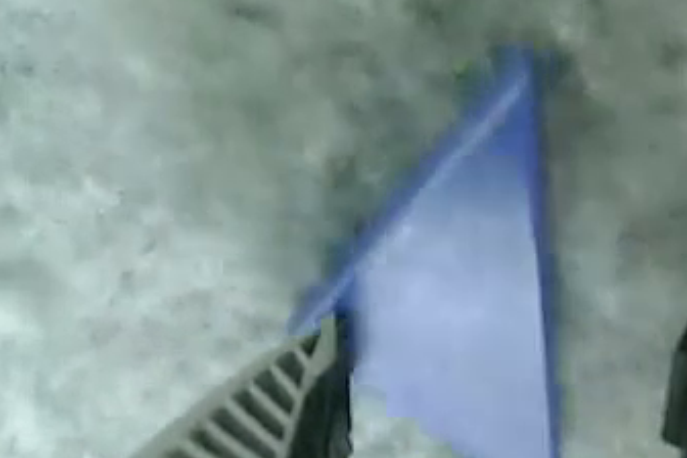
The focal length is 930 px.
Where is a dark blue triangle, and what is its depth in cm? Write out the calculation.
Position in the image: (456, 297)
Opposite edges: (318, 283), (555, 277)
Size in the image = sqrt((555 - 318)**2 + (283 - 277)**2) = 237 px
Real size ~ 3.2 cm
Distance = focal length * real size / size in the image = 930 * 3.2 / 237 = 12.6 cm
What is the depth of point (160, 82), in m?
0.109
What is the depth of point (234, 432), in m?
0.100
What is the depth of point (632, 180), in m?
0.120
